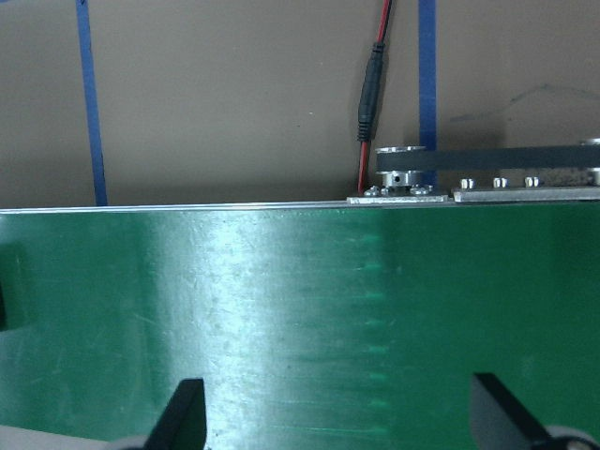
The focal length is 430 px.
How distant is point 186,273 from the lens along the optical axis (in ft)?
0.83

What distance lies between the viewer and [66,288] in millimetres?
276

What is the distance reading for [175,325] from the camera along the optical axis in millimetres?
261

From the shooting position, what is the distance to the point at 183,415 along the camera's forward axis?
12.0 cm

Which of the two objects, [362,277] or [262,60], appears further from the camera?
[262,60]

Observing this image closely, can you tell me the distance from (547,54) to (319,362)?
21.7 cm

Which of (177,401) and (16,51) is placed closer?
(177,401)

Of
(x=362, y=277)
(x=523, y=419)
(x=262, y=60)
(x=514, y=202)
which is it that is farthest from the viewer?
(x=262, y=60)

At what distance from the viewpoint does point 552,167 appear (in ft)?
0.65

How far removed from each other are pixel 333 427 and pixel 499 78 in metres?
0.22

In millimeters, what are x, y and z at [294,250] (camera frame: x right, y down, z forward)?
(-6, 15, 233)

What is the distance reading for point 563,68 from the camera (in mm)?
244

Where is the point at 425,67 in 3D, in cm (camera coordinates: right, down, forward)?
(7.3, -9.4, 26.3)

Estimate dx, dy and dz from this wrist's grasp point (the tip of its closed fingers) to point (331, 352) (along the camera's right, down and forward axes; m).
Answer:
(0.003, 0.011, 0.077)

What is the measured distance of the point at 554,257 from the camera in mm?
201

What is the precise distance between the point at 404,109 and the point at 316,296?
12.9 cm

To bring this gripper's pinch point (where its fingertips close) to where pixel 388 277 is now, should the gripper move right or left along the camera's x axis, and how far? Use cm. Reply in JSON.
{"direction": "right", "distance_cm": 3.2}

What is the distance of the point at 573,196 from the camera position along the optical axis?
0.635ft

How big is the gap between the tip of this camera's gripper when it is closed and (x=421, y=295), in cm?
8.1

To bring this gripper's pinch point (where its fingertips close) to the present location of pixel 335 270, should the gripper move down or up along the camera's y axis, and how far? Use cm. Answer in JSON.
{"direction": "up", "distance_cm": 3.5}

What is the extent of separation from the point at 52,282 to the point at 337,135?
20.7cm

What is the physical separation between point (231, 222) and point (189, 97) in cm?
11.6

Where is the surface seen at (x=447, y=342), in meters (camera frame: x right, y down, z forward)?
(0.072, 0.061, 0.220)

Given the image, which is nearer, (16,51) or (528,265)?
(528,265)

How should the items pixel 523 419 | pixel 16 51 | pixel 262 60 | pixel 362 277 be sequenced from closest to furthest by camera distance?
pixel 523 419, pixel 362 277, pixel 262 60, pixel 16 51

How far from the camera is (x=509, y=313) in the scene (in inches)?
8.27

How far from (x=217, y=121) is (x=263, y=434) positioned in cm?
20.4
